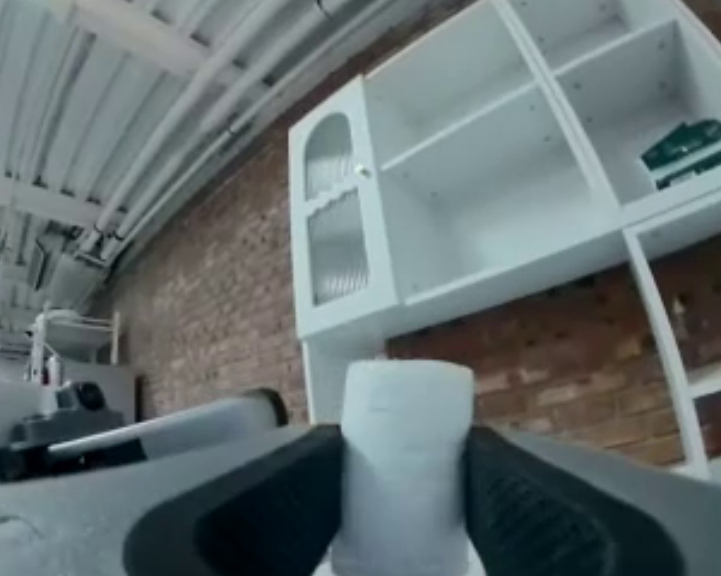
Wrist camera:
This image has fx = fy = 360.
Please tell me whether the surface at column 267, row 205 or the small white cylinder near column 407, row 457 is farther from the camera.

surface at column 267, row 205

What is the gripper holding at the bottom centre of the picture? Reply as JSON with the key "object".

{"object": "white cylinder"}

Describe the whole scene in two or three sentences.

A gripper with dark fingers holds a white cylindrical object in an indoor space. Behind it, a white cabinet with open shelves and a glass-paned door stands against a red brick wall. The ceiling is pale and ridged, with exposed pipes and beams.

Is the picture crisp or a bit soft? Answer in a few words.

A bit soft and blurry

